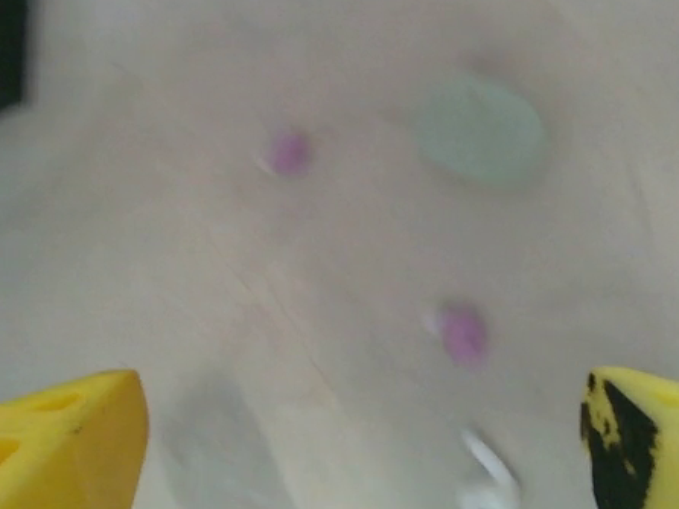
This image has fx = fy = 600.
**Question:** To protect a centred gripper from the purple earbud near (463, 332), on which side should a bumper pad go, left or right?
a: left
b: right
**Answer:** b: right

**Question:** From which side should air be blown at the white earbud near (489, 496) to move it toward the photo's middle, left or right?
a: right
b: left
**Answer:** a: right

